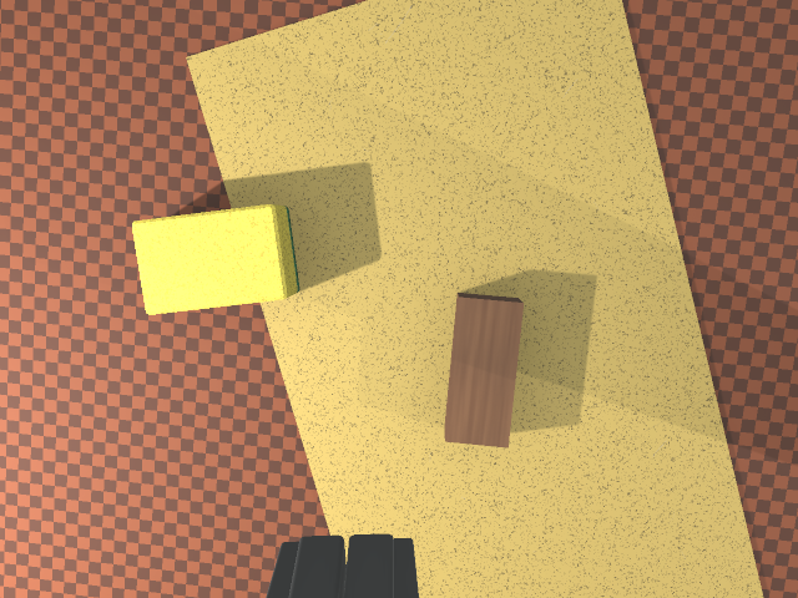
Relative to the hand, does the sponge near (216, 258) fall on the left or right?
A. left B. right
A
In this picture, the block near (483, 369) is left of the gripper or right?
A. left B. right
B
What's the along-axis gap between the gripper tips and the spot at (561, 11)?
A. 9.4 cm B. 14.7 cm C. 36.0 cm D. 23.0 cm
C
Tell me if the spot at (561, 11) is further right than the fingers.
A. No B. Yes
B
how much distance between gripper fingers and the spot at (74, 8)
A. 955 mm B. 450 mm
B
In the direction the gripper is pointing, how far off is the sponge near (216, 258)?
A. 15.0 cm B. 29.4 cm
B
